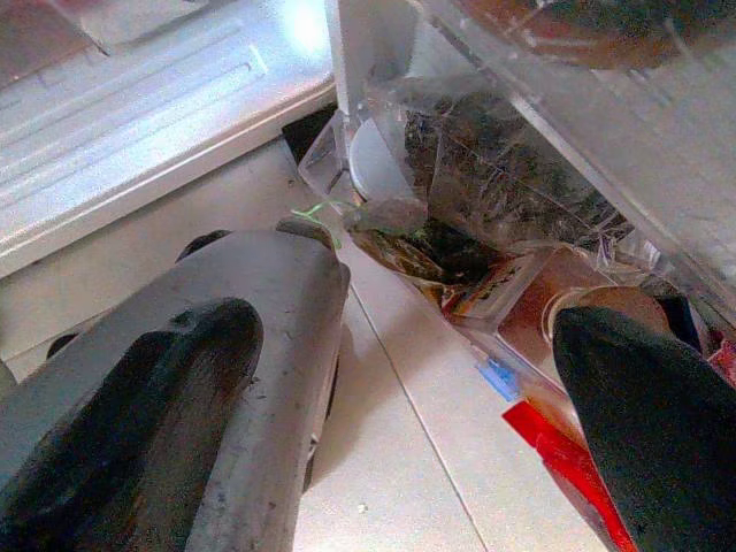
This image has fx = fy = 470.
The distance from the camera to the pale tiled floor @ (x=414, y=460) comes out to 51.9 cm.
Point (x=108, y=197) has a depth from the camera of 44.5 cm.
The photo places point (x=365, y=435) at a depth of 52.5 cm.
